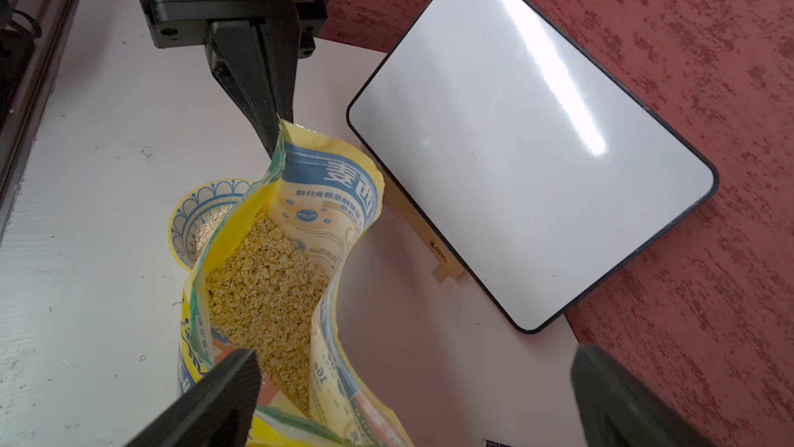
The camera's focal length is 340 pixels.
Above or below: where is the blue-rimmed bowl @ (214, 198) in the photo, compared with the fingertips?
In the photo, the blue-rimmed bowl @ (214, 198) is above the fingertips.

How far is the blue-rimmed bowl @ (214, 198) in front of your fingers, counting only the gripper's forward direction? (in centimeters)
Approximately 28.5 centimeters.

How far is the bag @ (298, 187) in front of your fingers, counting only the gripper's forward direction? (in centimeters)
Approximately 13.6 centimeters.

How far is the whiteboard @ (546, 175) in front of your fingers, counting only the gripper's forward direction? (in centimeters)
Approximately 33.7 centimeters.

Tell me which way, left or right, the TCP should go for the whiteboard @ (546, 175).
From what I can see, right.

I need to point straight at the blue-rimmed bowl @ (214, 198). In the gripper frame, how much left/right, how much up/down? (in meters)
Shift 0.238 meters left and 0.116 meters down.

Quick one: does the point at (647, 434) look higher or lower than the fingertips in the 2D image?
In the 2D image, the point at (647, 434) appears lower than the fingertips.

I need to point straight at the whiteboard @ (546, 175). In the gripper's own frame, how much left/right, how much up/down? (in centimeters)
It's 17.3 centimeters right and 11.2 centimeters down in the gripper's frame.

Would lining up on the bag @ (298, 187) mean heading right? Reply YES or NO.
NO.

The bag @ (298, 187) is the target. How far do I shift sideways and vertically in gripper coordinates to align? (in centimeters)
The alignment correction needed for the bag @ (298, 187) in gripper coordinates is 7.8 centimeters left and 2.1 centimeters down.

